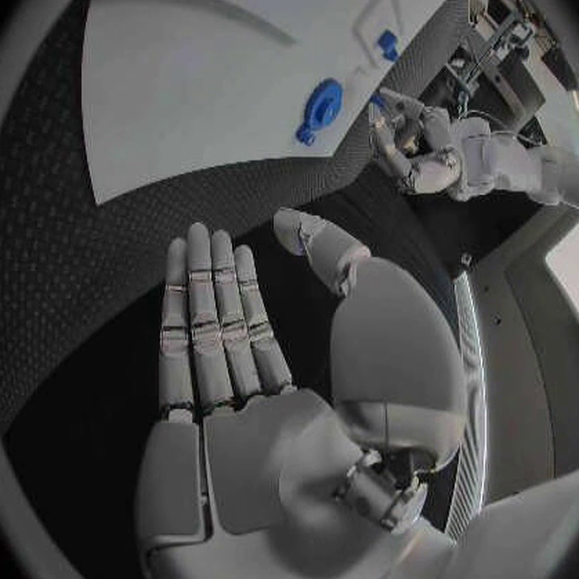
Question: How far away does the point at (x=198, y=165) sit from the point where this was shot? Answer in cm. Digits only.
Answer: 14.5

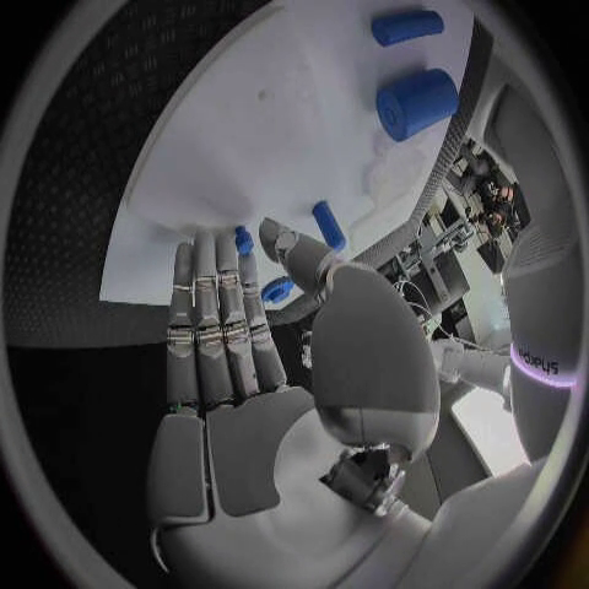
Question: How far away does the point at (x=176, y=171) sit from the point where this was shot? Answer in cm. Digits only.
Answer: 6.7

